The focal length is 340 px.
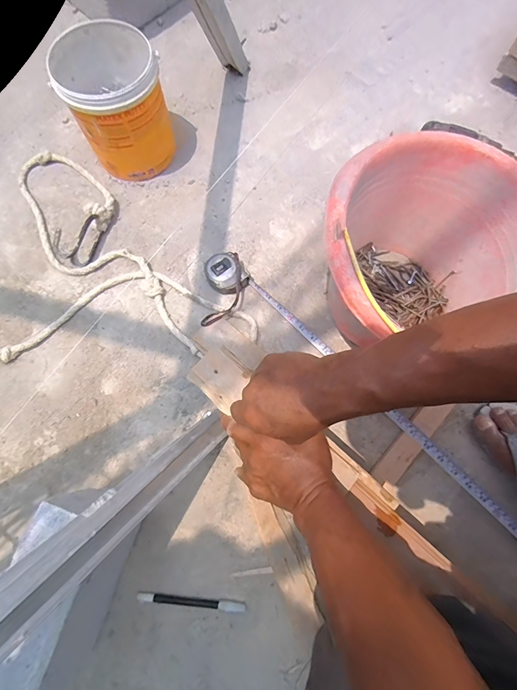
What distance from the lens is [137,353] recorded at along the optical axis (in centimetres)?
55.3

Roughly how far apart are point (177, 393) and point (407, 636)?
405 mm

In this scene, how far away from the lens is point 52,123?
676 millimetres

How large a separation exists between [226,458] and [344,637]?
30.7 cm

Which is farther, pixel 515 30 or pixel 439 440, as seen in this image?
pixel 515 30

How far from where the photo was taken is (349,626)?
0.752ft

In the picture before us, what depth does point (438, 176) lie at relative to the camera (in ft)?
1.521

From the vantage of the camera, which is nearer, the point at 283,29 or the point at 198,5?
the point at 198,5

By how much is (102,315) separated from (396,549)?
20.89 inches

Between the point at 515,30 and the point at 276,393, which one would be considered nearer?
the point at 276,393

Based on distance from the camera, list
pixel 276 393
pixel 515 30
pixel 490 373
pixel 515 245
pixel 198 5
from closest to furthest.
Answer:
pixel 490 373, pixel 276 393, pixel 515 245, pixel 198 5, pixel 515 30

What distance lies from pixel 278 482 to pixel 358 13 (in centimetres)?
97.7

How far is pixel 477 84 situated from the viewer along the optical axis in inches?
27.75

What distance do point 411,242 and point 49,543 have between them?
603 mm

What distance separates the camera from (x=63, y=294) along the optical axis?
0.579m

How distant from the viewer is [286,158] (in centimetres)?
64.8

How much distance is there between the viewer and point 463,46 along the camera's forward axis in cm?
71.2

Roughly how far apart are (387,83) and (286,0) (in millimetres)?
322

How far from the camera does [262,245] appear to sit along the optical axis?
1.971 feet

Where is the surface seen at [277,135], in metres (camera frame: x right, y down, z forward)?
(0.036, -0.405, 0.661)

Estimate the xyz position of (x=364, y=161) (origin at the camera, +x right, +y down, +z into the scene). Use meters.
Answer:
(0.125, -0.217, 0.404)

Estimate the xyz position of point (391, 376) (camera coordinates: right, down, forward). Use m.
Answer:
(0.099, 0.023, 0.255)

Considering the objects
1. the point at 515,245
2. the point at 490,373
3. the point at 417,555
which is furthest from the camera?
the point at 515,245
